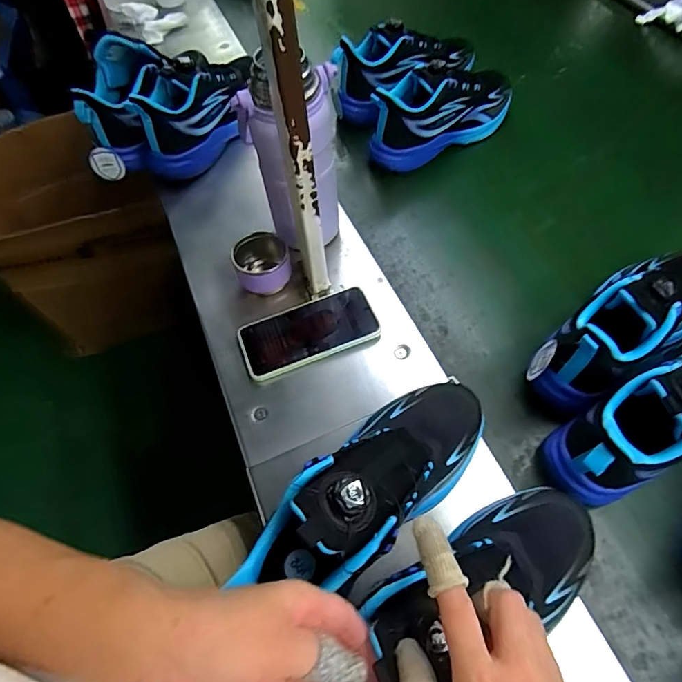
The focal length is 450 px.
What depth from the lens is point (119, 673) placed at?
0.756 ft

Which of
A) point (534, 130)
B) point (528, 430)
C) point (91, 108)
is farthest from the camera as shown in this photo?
point (534, 130)

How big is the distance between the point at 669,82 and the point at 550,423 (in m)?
0.870

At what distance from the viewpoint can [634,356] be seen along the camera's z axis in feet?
1.384

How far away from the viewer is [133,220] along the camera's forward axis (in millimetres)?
990

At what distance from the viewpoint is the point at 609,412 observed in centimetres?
38.8

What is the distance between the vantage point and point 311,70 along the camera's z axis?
44.5 centimetres

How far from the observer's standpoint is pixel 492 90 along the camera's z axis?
2.355 ft

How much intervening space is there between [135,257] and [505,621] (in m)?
1.086

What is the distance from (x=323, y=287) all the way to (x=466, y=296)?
0.617ft

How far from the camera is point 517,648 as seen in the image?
0.777 feet

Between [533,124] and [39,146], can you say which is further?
[39,146]

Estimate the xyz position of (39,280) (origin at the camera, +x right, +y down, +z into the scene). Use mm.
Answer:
(-713, -144, 1073)

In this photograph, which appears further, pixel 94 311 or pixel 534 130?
pixel 94 311

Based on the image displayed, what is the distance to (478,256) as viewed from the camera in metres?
0.624

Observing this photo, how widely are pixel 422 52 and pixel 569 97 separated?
0.383m

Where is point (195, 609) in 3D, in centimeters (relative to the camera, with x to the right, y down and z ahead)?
(-7.4, 13.8, 23.0)

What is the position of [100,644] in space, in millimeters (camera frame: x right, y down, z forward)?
(-123, 155, 230)

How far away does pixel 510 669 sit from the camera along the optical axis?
0.752ft

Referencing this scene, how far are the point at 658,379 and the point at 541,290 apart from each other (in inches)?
8.85

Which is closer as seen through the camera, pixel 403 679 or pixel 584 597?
pixel 403 679

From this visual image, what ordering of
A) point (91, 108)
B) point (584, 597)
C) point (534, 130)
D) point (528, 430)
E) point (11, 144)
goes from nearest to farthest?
point (584, 597), point (528, 430), point (91, 108), point (534, 130), point (11, 144)

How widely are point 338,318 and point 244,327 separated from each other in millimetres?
115
